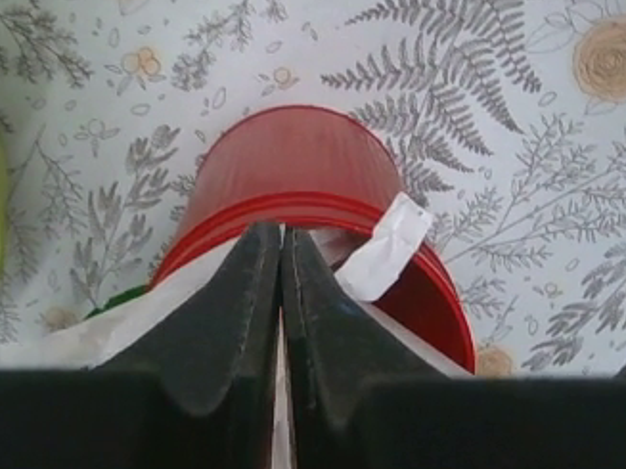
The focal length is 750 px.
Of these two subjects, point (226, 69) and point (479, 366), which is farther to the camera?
point (479, 366)

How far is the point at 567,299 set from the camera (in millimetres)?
404

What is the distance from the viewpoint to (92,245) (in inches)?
15.13

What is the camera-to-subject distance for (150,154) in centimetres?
36.7

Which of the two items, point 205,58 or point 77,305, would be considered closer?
point 205,58

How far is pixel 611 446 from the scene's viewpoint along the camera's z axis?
0.112 feet

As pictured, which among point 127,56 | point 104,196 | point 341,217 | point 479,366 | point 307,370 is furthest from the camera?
point 479,366

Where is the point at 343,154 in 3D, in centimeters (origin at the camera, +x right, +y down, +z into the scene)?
(1.2, -3.2, 29.5)

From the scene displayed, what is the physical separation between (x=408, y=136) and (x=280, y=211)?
0.157m

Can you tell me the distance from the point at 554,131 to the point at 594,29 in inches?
2.04

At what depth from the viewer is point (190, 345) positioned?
86mm

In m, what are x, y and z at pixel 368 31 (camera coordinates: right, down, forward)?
(0.026, -0.096, 0.349)

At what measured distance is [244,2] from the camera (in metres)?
0.342

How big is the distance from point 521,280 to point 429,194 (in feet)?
0.226

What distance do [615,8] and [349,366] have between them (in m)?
0.324

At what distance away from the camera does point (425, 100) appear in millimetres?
362

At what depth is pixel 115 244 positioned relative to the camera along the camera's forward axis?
384 millimetres

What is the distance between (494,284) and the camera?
1.309 ft

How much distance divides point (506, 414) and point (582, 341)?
40.4 centimetres

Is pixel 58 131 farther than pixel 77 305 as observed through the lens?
No

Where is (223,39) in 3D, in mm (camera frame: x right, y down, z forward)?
(-43, -93, 348)

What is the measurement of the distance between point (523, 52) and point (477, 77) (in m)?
0.024

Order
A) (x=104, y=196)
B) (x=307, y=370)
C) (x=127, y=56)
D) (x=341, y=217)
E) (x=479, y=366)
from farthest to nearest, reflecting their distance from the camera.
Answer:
1. (x=479, y=366)
2. (x=104, y=196)
3. (x=127, y=56)
4. (x=341, y=217)
5. (x=307, y=370)
